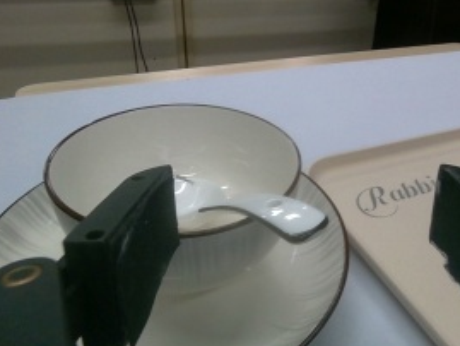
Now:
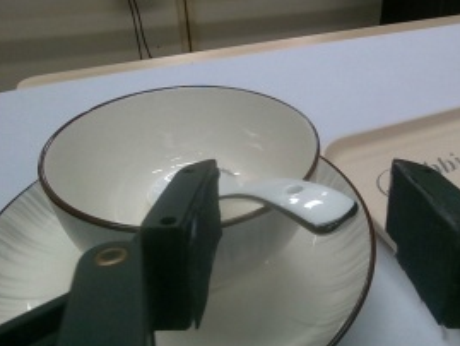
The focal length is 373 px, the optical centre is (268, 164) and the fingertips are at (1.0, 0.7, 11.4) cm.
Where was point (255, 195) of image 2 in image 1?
[240, 207]
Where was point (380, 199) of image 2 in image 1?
[357, 216]
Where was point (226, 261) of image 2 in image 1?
[211, 265]
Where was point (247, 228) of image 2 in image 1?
[230, 237]
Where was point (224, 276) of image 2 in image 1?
[208, 281]
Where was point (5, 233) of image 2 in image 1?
[5, 235]
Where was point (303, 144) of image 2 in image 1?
[285, 162]
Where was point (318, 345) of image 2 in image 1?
out of view
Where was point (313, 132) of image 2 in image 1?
[296, 151]
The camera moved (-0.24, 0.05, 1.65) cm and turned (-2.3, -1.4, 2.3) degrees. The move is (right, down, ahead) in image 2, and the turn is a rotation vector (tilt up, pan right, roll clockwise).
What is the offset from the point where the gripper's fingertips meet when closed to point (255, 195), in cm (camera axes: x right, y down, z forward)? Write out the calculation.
Same point in image 1: (240, 207)
Lens distortion: small
Corrected for the turn = (240, 207) rotated by (2.3, 1.4, -2.3) degrees = (251, 193)
Disparity in x = 251 - 255 = -4 px, too small to triangulate
Depth ≈ 12.9 cm
Right of the camera = (x - centre x) × depth / focal length = (255 - 268) × 12.9 / 373 = -0.4 cm
Down from the camera = (y - centre y) × depth / focal length = (195 - 164) × 12.9 / 373 = 1.1 cm
Offset = (right, down, depth) - fingertips = (-0.4, 1.1, 12.9) - (1.0, 0.7, 11.4) = (-1.4, 0.4, 1.5) cm
Is that point where the fingertips would close? maybe
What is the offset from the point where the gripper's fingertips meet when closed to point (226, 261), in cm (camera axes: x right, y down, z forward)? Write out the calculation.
Same point in image 1: (211, 265)
Lens distortion: small, but the shift is too small to rely on once the turn is undone
Depth ≈ 13.7 cm
Right of the camera = (x - centre x) × depth / focal length = (226 - 268) × 13.7 / 373 = -1.5 cm
Down from the camera = (y - centre y) × depth / focal length = (261 - 164) × 13.7 / 373 = 3.6 cm
Offset = (right, down, depth) - fingertips = (-1.5, 3.6, 13.7) - (1.0, 0.7, 11.4) = (-2.5, 2.9, 2.3) cm
Is that point where the fingertips would close? no
